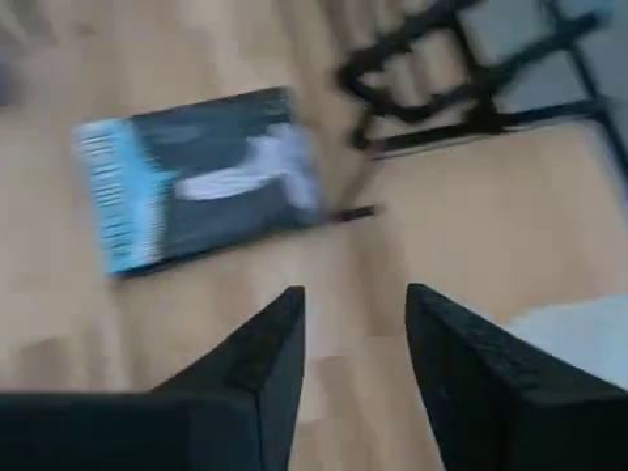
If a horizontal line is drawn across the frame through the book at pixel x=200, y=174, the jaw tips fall below it.
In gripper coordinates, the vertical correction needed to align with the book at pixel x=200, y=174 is 3.9cm down.
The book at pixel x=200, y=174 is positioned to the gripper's left.
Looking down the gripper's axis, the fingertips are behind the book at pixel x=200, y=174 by 32.3cm.
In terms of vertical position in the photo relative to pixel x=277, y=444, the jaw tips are further up.
